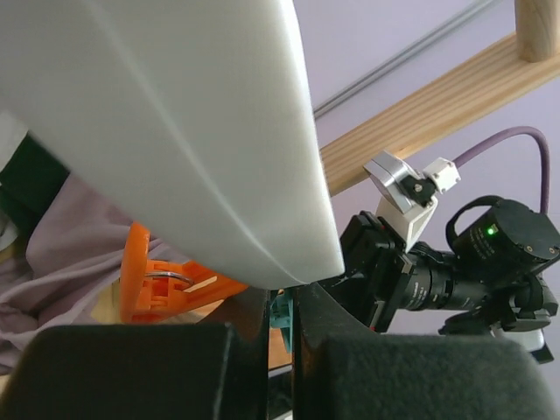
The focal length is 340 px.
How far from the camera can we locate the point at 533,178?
816 mm

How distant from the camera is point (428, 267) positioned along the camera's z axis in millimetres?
296

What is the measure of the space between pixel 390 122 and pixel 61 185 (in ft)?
1.200

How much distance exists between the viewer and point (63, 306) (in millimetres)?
372

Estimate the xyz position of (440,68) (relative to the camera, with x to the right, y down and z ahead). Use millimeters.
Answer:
(454, -423, 994)

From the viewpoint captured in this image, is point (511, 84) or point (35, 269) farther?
point (35, 269)

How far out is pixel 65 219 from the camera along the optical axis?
1.175 ft

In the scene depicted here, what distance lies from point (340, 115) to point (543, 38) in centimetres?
86.5

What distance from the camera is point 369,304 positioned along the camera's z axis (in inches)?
11.20

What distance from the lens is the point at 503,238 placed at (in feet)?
0.845

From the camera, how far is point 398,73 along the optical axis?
104.7cm

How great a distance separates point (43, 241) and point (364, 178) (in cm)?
34.0

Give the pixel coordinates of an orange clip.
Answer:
(153, 284)

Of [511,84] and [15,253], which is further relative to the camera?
[15,253]

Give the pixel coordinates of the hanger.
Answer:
[429,107]

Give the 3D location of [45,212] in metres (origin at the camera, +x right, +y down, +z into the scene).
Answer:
(-0.265, 0.000, 0.373)

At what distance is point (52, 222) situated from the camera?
361mm

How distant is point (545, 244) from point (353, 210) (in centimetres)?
74.0

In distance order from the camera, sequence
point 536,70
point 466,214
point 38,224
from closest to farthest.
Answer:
point 536,70 < point 38,224 < point 466,214
